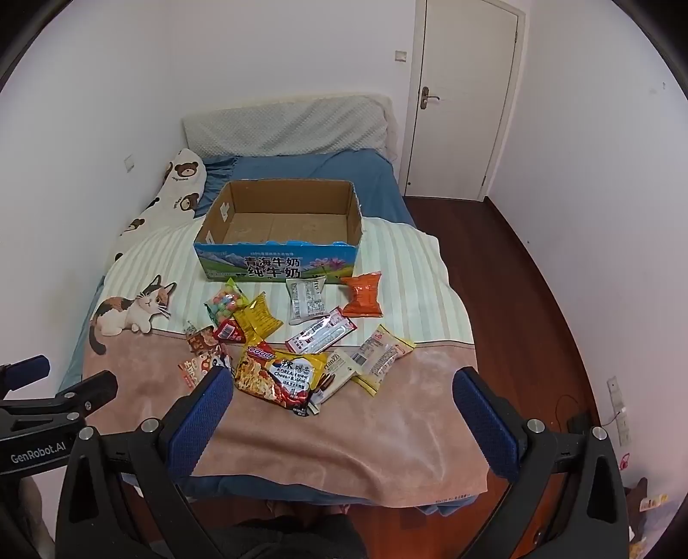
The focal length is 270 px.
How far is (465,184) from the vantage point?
220.5 cm

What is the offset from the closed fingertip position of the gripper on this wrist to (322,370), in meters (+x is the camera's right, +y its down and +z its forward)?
(-0.046, 0.121, 0.391)

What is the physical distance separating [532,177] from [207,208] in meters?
2.351

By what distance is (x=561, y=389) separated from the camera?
3.817 ft

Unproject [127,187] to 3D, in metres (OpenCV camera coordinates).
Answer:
(-1.276, -0.620, 1.073)

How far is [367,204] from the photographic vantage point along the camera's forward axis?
4.425ft

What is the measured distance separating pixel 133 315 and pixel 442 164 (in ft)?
7.837

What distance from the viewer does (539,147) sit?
53.89 inches

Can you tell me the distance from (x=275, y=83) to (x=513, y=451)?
6.968 feet

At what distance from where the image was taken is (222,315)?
1.905ft

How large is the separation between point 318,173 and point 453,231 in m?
1.182

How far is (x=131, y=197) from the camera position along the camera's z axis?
3.715 feet

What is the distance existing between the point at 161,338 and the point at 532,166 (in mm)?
2441

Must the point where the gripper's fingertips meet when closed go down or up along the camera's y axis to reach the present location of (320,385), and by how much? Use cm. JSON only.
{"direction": "down", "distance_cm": 14.9}

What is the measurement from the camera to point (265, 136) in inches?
66.05

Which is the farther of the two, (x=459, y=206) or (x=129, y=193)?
(x=459, y=206)

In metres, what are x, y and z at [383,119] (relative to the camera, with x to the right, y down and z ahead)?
(0.290, -1.278, 1.647)

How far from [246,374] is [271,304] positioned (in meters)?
0.178

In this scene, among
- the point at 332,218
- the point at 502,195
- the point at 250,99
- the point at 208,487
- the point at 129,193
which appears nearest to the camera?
the point at 208,487

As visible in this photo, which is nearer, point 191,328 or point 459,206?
point 191,328

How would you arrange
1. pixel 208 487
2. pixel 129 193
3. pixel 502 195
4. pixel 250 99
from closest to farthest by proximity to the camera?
1. pixel 208 487
2. pixel 129 193
3. pixel 250 99
4. pixel 502 195

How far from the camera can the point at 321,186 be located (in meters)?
0.686

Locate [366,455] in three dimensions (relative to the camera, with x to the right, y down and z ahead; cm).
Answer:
(4.0, 29.6, 41.9)

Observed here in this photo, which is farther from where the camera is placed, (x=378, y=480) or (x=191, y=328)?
(x=191, y=328)

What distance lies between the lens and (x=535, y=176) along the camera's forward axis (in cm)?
151.9

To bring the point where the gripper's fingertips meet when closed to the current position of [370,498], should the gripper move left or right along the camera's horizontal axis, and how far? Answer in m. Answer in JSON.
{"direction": "right", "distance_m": 0.046}

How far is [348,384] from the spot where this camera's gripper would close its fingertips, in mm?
420
